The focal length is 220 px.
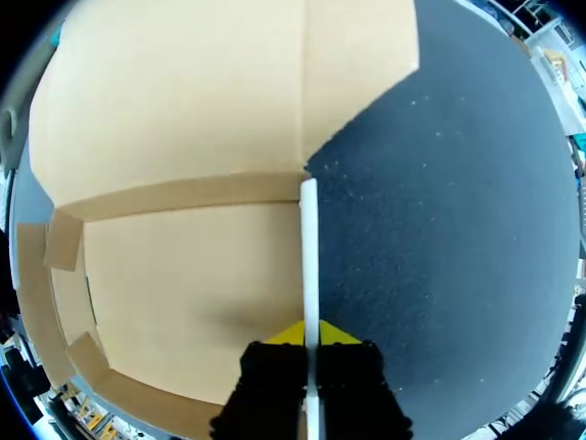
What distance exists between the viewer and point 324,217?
110mm

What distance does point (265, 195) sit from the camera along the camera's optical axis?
10.9 cm

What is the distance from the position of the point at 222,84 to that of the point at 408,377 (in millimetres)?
230

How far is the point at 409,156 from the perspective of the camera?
110 mm

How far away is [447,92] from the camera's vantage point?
0.112 metres

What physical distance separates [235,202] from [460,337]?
0.173m

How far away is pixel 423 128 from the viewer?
110 mm

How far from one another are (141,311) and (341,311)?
125 mm

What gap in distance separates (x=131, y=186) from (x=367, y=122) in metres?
0.150

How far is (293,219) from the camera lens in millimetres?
108

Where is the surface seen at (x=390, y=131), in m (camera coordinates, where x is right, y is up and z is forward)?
(0.057, 0.054, 0.111)

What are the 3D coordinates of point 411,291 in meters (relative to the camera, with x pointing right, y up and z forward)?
(0.068, -0.040, 0.104)

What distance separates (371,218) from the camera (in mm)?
108

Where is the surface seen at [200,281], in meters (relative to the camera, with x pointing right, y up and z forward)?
(-0.051, -0.033, 0.107)

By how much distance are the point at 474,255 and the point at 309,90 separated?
0.493ft

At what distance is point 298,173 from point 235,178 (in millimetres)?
33

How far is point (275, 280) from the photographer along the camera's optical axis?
0.345ft

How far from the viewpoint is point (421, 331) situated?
0.102 m
